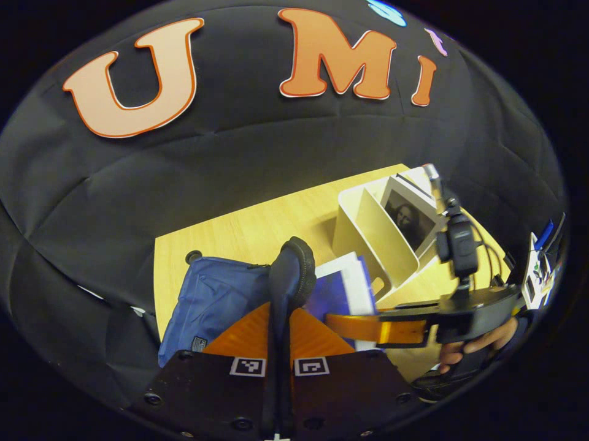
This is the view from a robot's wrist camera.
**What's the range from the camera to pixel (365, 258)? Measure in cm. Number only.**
38.0

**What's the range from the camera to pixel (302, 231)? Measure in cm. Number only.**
58.2

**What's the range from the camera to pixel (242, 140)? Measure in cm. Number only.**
42.7

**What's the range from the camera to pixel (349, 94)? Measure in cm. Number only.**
41.3

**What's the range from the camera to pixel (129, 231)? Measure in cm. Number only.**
45.0

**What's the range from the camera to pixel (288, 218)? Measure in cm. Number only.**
61.8

